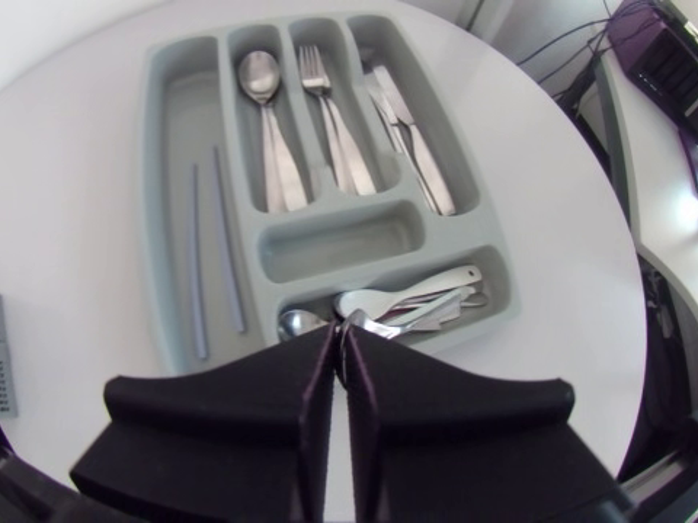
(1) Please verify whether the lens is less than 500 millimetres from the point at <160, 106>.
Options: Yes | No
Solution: Yes
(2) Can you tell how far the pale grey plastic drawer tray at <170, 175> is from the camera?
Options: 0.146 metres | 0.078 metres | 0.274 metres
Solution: 0.274 metres
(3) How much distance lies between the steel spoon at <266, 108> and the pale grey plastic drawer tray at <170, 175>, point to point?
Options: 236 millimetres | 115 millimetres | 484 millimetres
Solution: 115 millimetres
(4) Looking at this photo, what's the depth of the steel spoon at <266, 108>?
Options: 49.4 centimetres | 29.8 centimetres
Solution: 29.8 centimetres
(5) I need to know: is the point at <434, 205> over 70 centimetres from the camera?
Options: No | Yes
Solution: No
